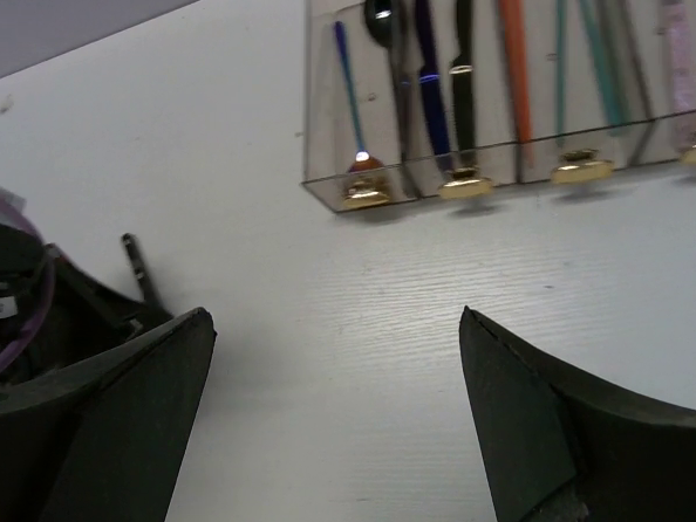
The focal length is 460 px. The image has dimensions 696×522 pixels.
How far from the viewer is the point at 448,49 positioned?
16.29 inches

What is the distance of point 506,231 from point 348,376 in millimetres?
170

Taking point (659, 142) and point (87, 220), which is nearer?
point (659, 142)

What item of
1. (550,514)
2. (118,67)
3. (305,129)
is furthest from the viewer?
(118,67)

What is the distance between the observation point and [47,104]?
0.604 m

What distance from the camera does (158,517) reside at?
109 mm

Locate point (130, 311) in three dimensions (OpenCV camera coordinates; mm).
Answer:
(-189, 44, 400)

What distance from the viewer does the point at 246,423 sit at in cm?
38.9

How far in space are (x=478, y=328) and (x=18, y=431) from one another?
106mm

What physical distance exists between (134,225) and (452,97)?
0.350 meters

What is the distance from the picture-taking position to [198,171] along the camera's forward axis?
0.482 meters

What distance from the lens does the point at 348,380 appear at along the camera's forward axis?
0.368 metres

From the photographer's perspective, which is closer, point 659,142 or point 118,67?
point 659,142

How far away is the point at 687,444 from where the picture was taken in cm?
4.8

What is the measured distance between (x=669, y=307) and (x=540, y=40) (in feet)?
0.787

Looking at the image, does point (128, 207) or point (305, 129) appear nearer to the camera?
point (305, 129)

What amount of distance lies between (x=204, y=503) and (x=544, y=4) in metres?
0.518

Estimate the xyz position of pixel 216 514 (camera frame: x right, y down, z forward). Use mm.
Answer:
(-110, 211, 377)

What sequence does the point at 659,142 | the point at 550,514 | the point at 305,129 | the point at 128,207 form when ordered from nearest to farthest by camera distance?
the point at 550,514 → the point at 659,142 → the point at 305,129 → the point at 128,207

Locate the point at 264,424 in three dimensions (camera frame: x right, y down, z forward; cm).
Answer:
(-7.0, 13.7, 38.3)

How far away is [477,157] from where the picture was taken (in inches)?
12.51

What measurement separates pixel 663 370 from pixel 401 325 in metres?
0.181

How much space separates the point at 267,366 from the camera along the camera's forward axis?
1.297ft
